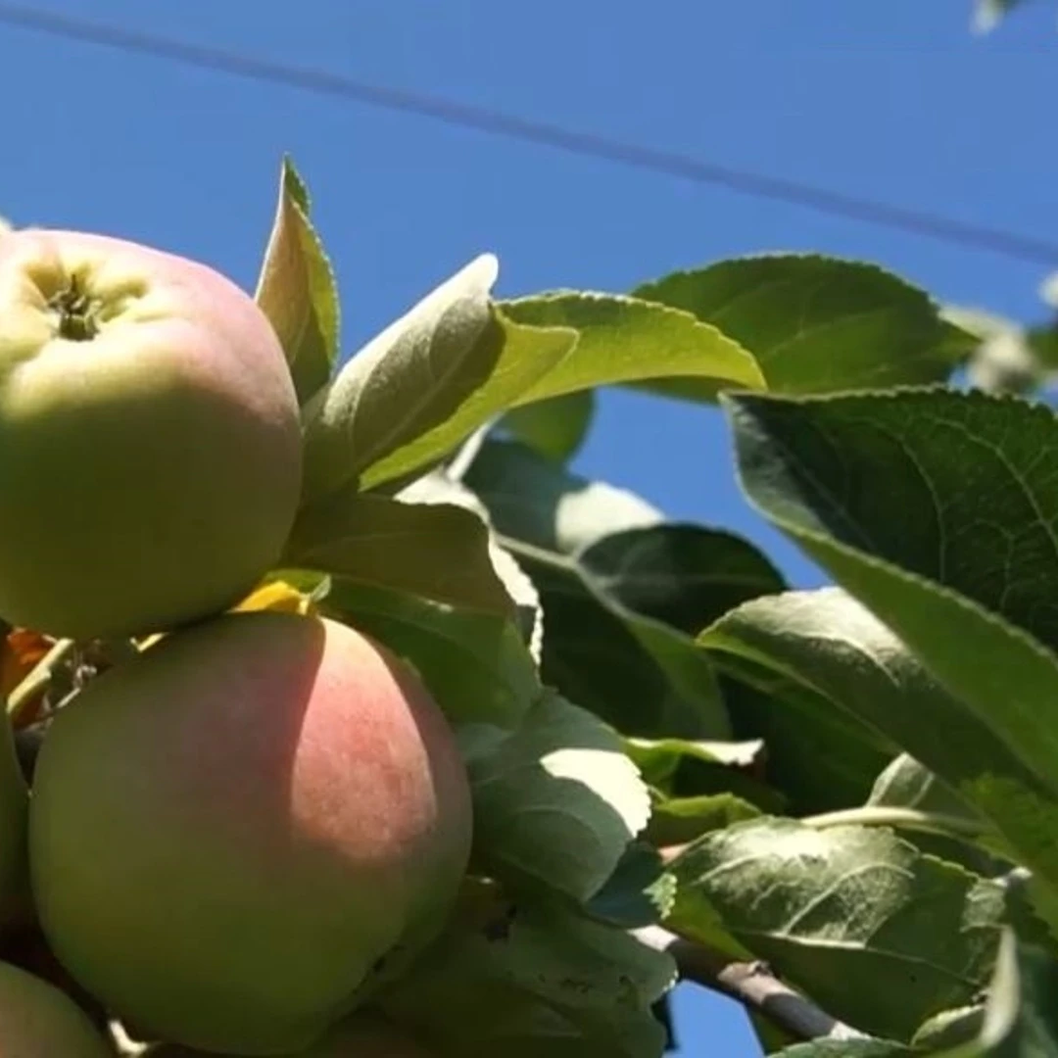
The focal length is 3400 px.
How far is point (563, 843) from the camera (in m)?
0.558
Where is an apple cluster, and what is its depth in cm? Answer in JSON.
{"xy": [142, 772], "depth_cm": 53.1}
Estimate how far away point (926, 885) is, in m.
0.584
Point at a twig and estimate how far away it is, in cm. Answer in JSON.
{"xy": [748, 985], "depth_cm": 60.1}
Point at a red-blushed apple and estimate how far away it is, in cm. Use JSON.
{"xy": [248, 831], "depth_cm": 52.4}
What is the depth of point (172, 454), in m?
0.537
